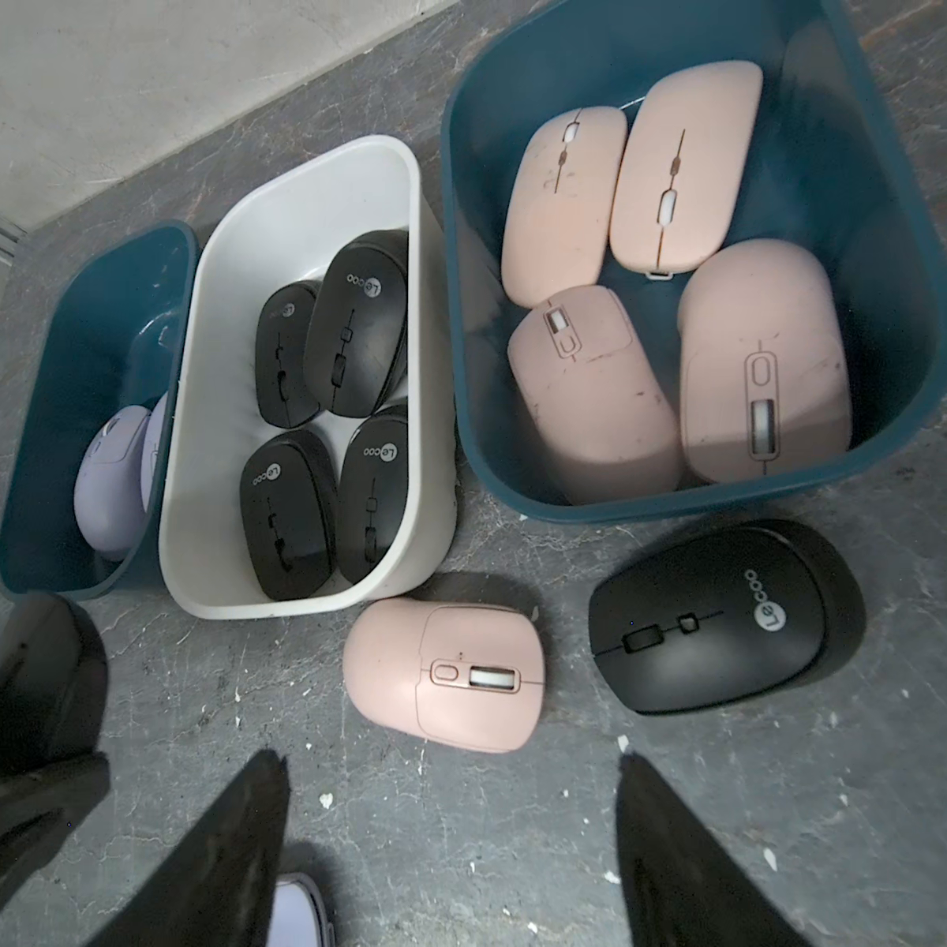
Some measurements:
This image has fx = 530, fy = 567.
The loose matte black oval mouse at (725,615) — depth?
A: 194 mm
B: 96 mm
A
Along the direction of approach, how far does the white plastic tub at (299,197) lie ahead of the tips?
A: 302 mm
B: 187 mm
A
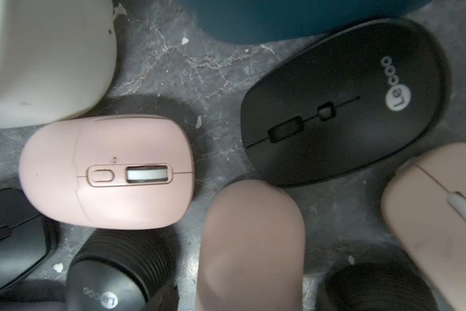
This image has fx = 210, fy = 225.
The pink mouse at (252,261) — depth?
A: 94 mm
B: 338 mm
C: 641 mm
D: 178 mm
A
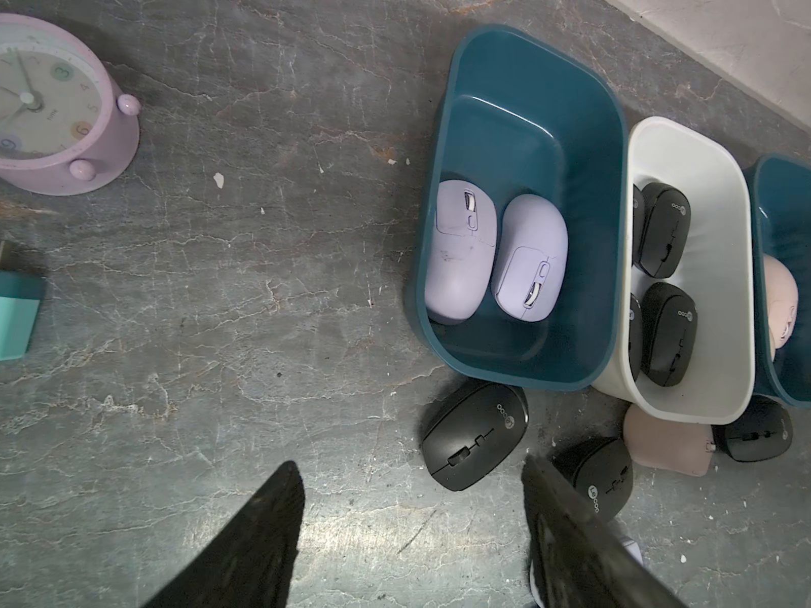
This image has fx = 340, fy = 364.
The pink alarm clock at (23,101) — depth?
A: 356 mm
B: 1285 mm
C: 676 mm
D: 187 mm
D
